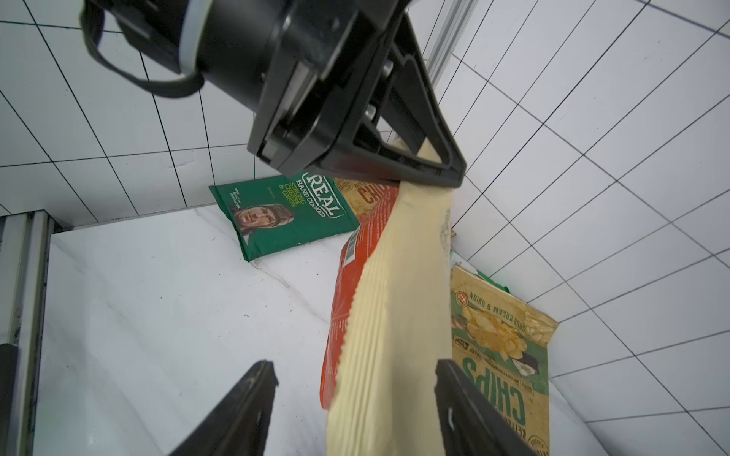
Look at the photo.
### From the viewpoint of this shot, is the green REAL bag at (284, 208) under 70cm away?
Yep

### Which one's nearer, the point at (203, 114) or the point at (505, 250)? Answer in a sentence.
The point at (203, 114) is in front.

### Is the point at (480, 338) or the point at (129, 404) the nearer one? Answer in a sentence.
The point at (129, 404) is nearer the lens.

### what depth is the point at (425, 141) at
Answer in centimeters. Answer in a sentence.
The depth is 14.0cm.

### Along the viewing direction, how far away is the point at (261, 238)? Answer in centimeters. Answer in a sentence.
It's roughly 46.1cm from the lens.

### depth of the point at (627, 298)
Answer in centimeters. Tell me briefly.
39.8cm or so.

